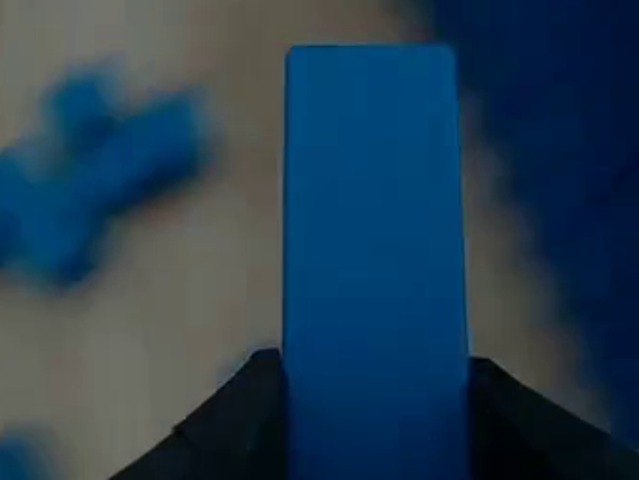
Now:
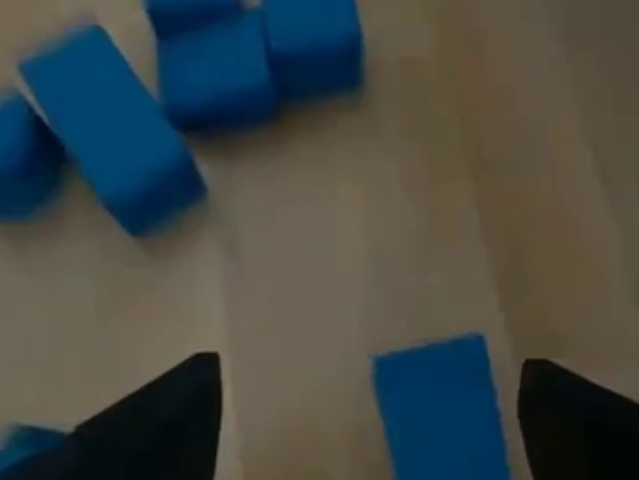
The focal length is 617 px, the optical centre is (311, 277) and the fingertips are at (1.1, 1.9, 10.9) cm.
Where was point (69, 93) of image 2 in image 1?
[16, 196]
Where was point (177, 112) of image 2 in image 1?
[88, 202]
